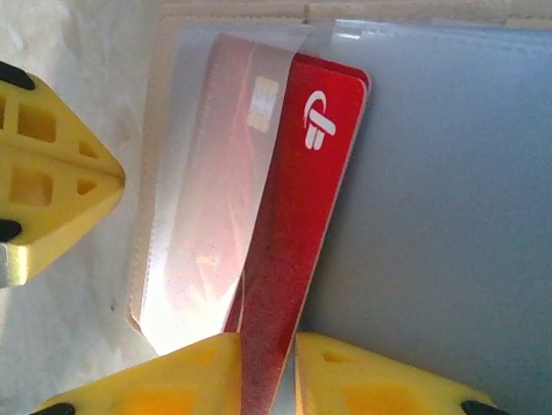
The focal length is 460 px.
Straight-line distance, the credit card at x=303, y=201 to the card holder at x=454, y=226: 1.2 in.
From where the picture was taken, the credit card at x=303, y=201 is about 3.8 in away.
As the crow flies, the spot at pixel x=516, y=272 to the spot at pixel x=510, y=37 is 1.5 in.
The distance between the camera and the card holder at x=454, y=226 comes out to 3.3 in.
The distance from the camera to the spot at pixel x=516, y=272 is 3.0 in.
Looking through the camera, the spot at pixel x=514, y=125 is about 2.9 in away.
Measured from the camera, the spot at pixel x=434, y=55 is 3.3 in away.
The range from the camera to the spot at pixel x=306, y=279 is 3.8 in.
